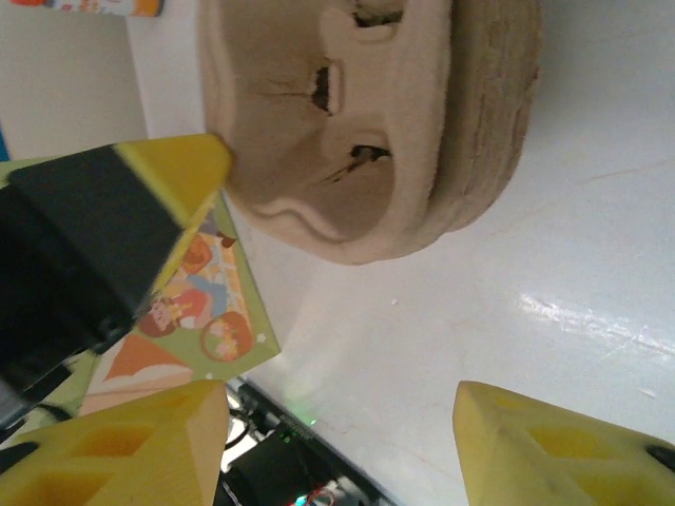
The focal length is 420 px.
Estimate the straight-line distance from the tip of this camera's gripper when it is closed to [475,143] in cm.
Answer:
7.3

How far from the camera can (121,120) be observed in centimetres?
48.4

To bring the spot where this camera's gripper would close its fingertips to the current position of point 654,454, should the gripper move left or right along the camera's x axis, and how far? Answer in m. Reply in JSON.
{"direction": "right", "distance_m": 0.047}

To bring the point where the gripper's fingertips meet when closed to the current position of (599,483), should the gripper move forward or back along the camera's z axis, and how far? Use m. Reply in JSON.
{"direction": "back", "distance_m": 0.035}

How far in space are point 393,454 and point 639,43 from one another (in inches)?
10.76

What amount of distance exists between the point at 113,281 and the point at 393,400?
20.2 cm

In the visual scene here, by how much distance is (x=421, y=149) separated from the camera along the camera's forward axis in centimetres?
9.8

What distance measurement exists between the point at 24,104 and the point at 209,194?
16.78 inches

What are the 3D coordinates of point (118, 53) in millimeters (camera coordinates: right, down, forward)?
(-245, -226, 464)

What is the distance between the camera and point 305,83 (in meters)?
0.169

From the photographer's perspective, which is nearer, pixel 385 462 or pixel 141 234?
pixel 141 234

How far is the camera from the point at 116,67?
46.9 cm

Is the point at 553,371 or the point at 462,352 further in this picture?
the point at 462,352

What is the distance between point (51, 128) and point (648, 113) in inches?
21.04

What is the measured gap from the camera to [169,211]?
140mm

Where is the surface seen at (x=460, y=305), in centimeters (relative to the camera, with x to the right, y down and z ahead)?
(6.5, 2.7, 21.7)

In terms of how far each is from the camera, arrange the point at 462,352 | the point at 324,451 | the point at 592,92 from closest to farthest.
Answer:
the point at 592,92 < the point at 462,352 < the point at 324,451

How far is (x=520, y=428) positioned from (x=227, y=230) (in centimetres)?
33.5

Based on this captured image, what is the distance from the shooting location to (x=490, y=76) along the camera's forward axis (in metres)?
0.105

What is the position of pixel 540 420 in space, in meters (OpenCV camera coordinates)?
(0.036, 0.029, 0.072)

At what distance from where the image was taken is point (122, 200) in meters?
0.137

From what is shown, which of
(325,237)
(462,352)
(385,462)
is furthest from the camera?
(385,462)

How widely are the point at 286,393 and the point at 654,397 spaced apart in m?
0.302

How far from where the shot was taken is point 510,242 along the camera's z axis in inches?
7.37

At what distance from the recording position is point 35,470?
5.8 cm

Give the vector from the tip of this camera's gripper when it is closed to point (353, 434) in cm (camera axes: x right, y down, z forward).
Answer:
(1.3, 11.1, 23.4)

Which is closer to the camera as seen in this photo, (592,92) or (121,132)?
(592,92)
